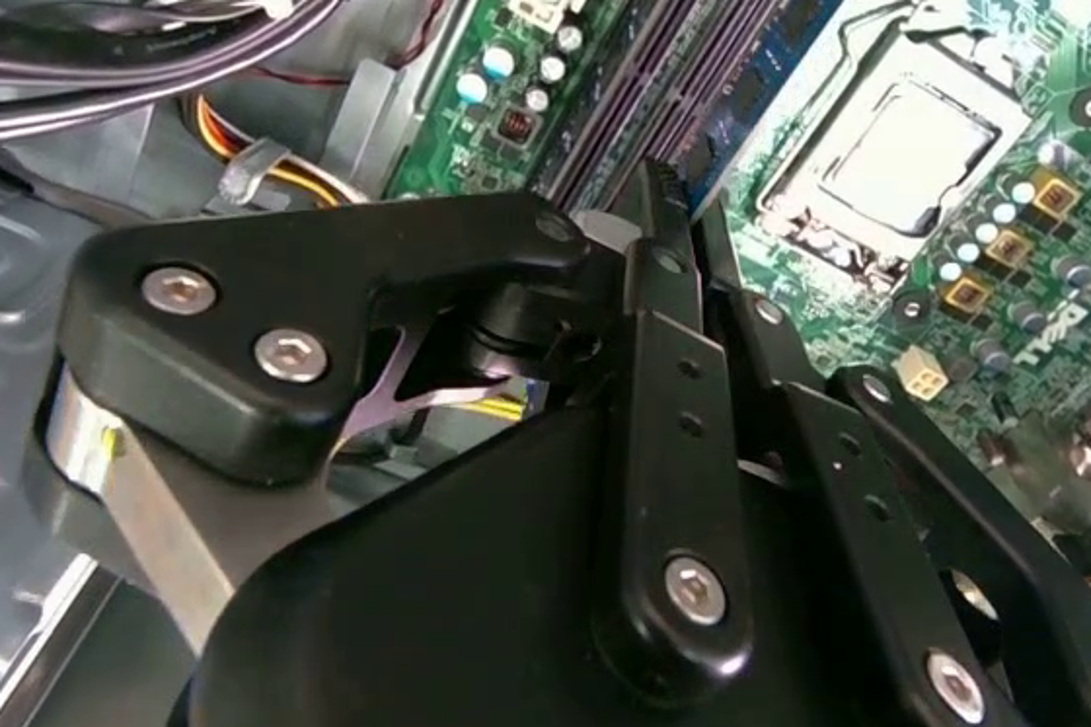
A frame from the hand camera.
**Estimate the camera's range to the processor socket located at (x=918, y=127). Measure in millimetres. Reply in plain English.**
The processor socket located at (x=918, y=127) lies at roughly 203 mm from the camera.

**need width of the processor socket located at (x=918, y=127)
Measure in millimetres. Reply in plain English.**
The physical width of the processor socket located at (x=918, y=127) comes out to 64 mm.

